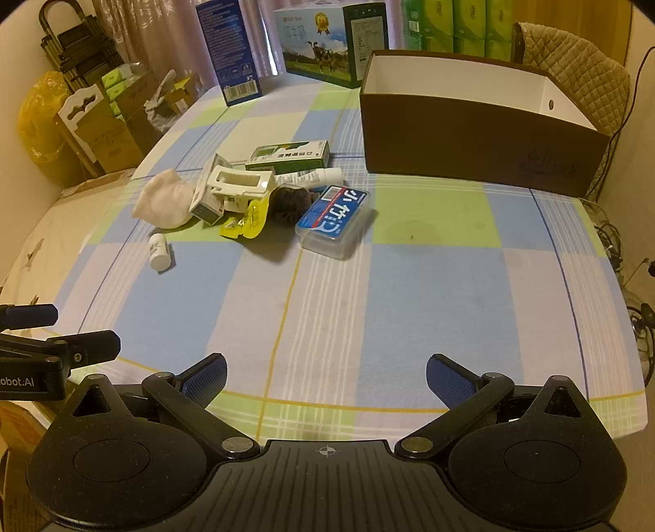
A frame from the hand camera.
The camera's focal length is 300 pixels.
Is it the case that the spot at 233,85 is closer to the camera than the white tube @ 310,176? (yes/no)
No.
